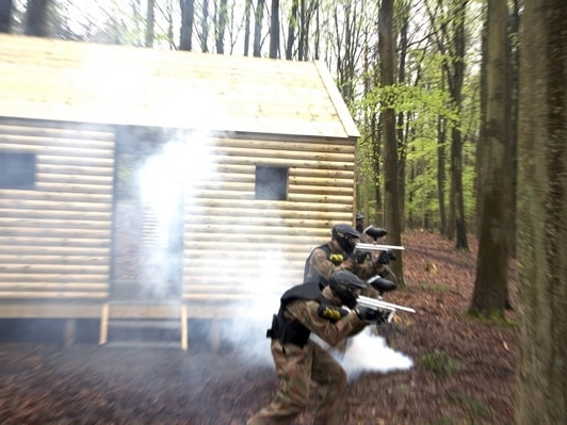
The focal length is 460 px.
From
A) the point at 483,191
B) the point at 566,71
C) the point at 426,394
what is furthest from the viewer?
the point at 483,191

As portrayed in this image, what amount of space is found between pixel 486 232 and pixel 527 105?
688cm

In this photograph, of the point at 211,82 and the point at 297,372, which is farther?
the point at 211,82

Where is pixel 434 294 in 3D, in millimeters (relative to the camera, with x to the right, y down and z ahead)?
(3873, 2106, 11673)

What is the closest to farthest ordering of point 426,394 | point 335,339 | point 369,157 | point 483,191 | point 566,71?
point 566,71 → point 335,339 → point 426,394 → point 483,191 → point 369,157

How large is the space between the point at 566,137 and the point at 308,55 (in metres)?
28.8

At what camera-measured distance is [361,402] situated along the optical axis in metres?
5.45

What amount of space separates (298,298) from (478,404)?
2596 millimetres

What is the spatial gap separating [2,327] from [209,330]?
3.48m

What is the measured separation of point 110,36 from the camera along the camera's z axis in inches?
797

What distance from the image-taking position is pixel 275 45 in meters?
21.7

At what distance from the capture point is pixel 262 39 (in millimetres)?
26441

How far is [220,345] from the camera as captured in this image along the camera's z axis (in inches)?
309

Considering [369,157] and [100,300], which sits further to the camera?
[369,157]

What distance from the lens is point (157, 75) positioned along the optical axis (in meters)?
9.15

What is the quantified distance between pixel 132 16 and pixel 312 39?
1303cm

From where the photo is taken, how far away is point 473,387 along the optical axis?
5.69 metres

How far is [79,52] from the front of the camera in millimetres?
9262

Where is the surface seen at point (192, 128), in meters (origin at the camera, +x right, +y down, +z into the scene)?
(-1.53, -1.42, 7.72)

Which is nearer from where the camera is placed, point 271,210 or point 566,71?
point 566,71

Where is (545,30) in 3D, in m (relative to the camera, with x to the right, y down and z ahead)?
(1.23, -0.85, 2.12)

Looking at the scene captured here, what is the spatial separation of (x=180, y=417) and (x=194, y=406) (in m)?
0.32

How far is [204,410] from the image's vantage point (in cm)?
535
